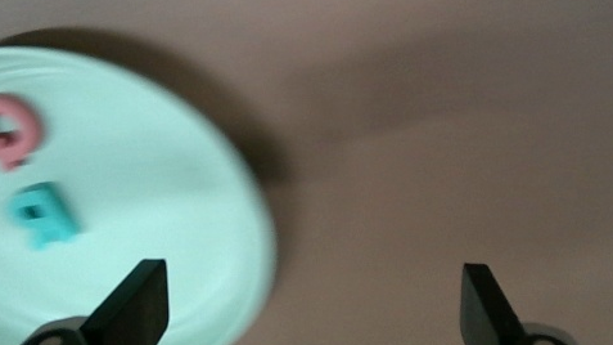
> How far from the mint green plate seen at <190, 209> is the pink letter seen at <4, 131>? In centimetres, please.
9.5cm
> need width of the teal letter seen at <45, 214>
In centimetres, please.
2.4cm
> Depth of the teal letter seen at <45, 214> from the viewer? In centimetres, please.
25.2cm
